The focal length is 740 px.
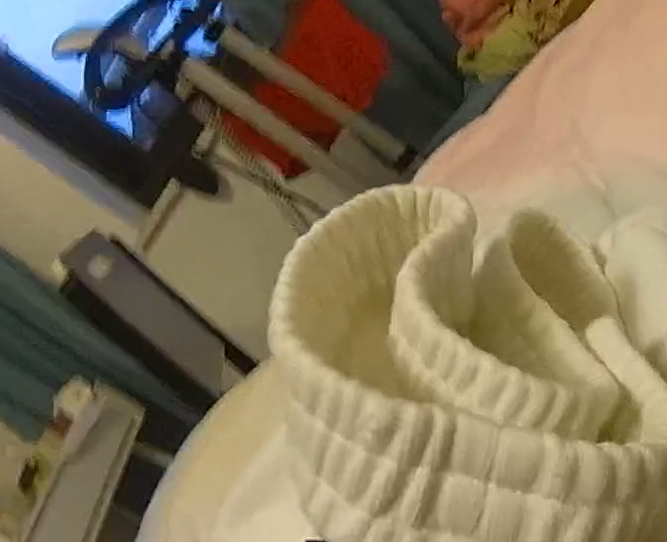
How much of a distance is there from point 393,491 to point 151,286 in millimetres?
1283

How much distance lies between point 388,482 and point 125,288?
3.807ft

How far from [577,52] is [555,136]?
0.081 metres

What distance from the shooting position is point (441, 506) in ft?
0.386

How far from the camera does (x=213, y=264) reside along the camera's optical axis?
74.99 inches

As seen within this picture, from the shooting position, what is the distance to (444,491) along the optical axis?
0.118 metres

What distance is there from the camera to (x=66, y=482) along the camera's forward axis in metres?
1.587

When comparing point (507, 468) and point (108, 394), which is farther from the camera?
point (108, 394)

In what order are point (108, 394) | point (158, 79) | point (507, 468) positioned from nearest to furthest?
point (507, 468)
point (158, 79)
point (108, 394)

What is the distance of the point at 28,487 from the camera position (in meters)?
1.719

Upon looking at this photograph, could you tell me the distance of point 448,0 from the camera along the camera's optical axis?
4.168 ft

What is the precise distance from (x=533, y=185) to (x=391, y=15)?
3.892 feet

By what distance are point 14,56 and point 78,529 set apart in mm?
1236

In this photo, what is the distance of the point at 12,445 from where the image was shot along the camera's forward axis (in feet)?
6.518

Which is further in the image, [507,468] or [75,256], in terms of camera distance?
[75,256]

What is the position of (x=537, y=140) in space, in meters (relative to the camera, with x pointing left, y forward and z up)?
(-0.125, 0.446, 0.085)

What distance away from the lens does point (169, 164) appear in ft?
5.943

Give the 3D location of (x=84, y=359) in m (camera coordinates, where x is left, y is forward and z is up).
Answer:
(0.696, 1.947, -0.218)

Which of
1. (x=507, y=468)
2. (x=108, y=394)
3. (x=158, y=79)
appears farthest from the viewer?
(x=108, y=394)

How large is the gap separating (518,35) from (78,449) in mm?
1331

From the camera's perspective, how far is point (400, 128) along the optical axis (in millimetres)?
1536

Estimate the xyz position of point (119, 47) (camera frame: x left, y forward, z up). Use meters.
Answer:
(0.349, 1.096, 0.356)
